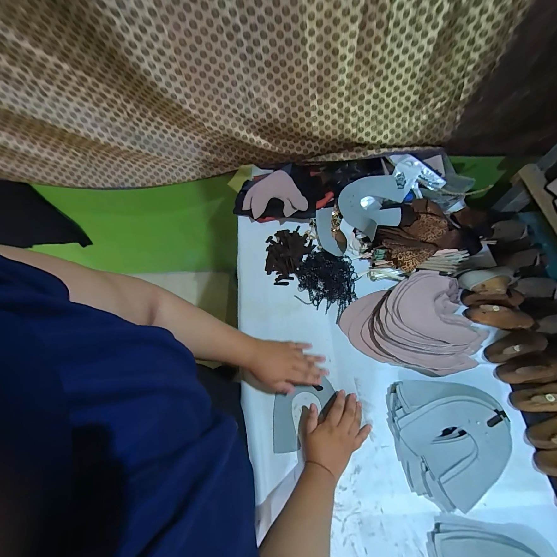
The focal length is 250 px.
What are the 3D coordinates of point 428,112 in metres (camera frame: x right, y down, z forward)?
(0.408, -0.451, 0.676)

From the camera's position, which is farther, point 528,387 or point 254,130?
point 254,130

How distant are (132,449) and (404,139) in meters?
0.889

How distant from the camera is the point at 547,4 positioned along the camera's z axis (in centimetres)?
50.3

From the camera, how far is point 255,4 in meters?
0.497

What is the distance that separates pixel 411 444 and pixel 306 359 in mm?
256

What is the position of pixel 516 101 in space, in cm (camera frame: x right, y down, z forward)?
(62.0, -46.1, 64.7)

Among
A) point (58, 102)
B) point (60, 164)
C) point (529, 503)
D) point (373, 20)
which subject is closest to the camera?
point (529, 503)

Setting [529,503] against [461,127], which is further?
[461,127]

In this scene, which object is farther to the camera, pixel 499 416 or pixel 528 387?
pixel 528 387

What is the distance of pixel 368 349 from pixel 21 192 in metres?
1.425

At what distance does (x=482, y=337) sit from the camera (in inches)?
22.68

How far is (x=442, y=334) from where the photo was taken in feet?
1.780

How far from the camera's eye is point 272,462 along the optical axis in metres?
0.495

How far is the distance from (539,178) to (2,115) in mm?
1449

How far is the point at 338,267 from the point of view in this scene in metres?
0.656

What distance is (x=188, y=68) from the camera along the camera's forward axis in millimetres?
587

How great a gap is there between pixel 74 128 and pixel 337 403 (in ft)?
3.317

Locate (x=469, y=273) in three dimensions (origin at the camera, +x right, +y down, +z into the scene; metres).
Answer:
(0.438, -0.012, 0.571)

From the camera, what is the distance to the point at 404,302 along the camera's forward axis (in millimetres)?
573

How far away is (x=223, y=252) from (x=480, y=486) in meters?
1.167

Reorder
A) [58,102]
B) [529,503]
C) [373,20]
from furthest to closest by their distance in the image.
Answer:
1. [58,102]
2. [373,20]
3. [529,503]

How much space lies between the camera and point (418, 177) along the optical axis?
2.343ft
